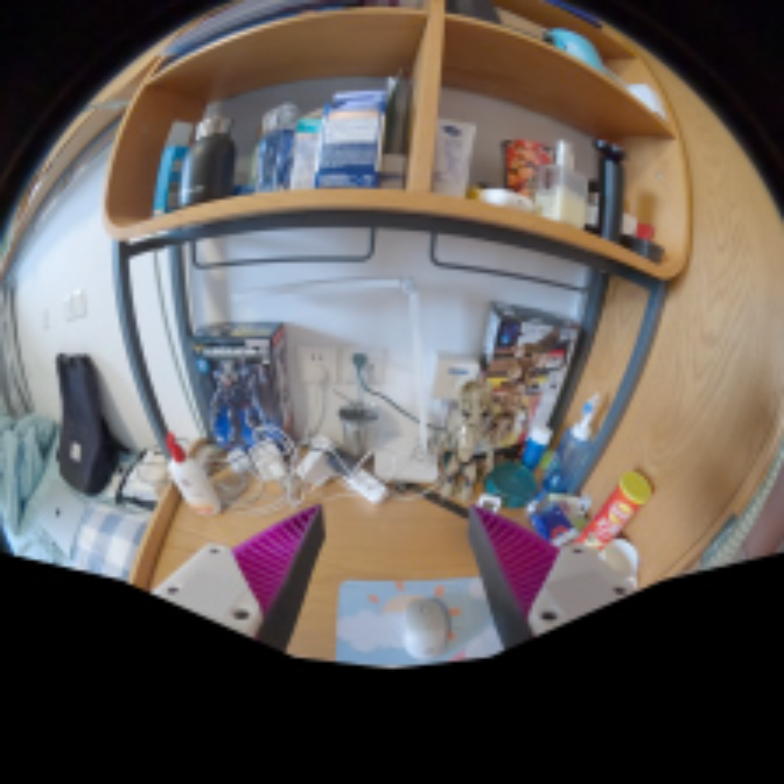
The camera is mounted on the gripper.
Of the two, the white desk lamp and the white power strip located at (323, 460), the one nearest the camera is the white power strip.
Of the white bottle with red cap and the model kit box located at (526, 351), the model kit box is taller.
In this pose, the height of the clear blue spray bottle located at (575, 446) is 0.25 m.
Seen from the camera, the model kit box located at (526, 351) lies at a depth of 0.56 m.
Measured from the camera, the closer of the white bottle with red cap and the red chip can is the red chip can.
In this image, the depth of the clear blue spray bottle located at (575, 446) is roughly 0.55 m.
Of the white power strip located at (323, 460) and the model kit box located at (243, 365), the model kit box is taller.
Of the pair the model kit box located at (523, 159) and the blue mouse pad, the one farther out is the blue mouse pad.
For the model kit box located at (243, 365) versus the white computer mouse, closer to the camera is the white computer mouse.
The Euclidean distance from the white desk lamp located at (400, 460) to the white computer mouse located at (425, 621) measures 0.38 m.
